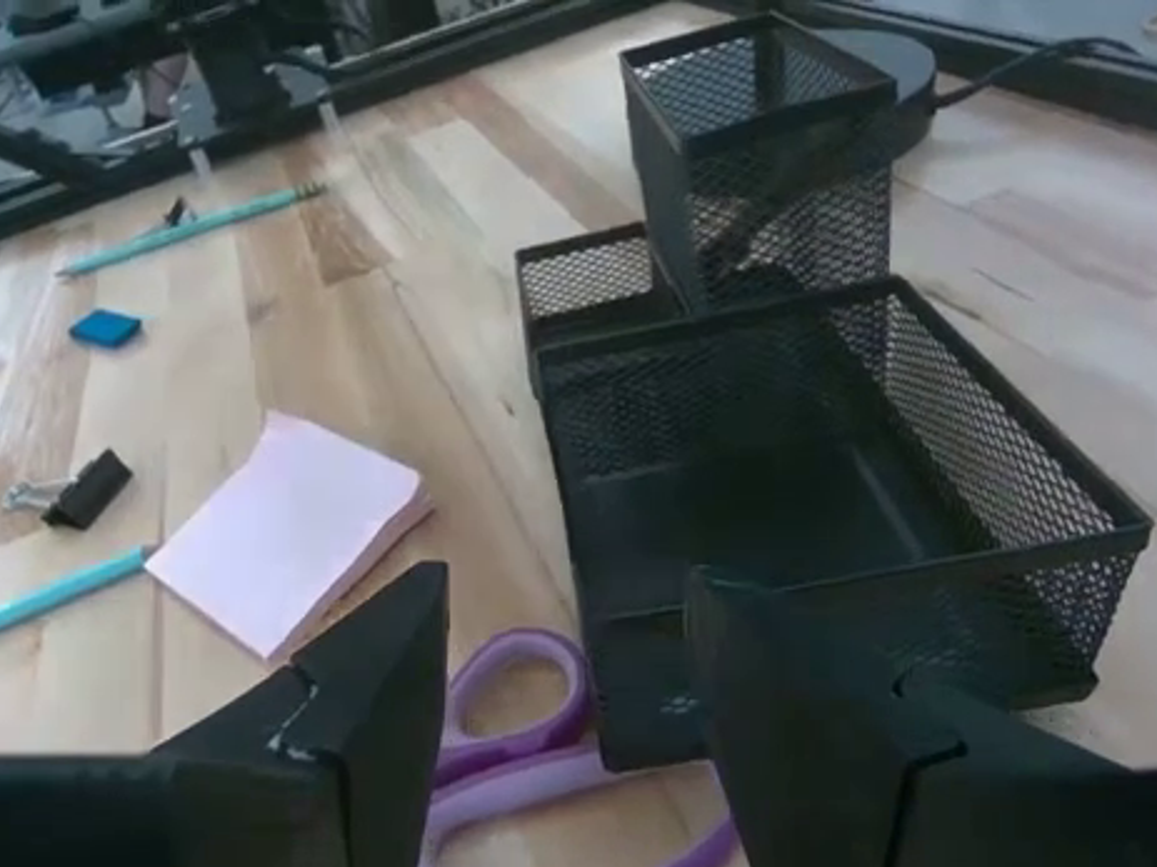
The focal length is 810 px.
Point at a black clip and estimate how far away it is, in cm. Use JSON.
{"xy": [71, 500], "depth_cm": 31.8}
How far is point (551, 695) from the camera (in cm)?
21.3
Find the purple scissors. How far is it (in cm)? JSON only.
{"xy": [503, 773], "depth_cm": 19.2}
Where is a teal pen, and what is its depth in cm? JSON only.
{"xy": [121, 565], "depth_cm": 29.1}
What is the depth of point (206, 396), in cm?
37.2
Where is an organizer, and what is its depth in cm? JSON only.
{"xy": [803, 448], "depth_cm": 24.8}
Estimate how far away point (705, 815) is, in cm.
18.1
